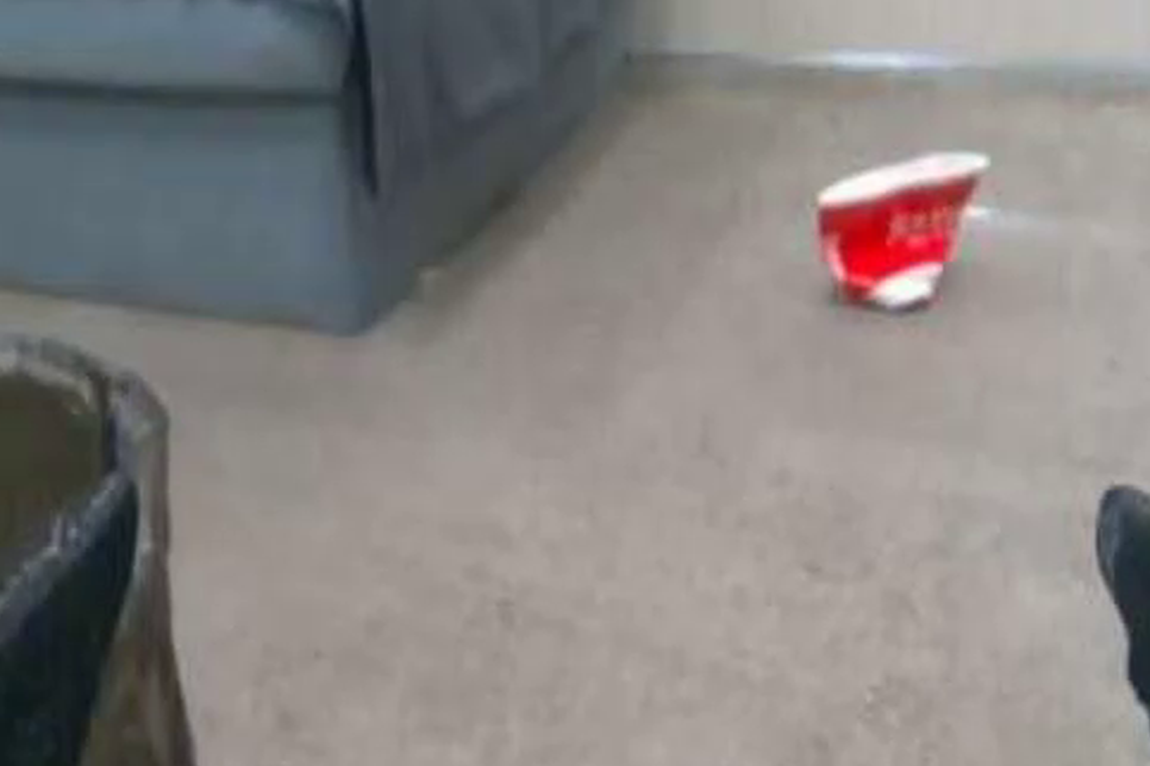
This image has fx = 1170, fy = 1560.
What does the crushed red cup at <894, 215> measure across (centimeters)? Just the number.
12.4
